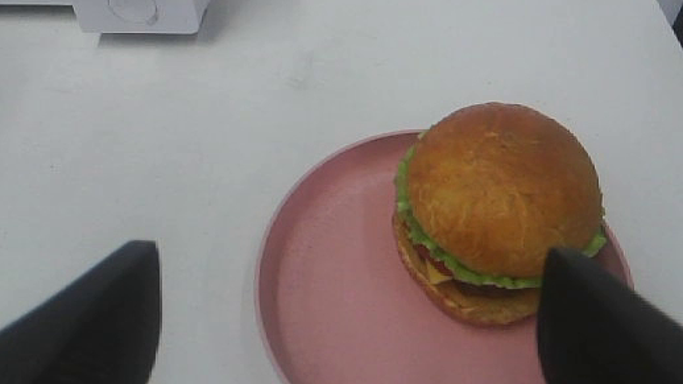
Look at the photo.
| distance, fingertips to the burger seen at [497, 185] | 21 cm |
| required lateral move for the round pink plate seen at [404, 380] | right |
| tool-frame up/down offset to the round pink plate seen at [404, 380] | down by 18 cm |
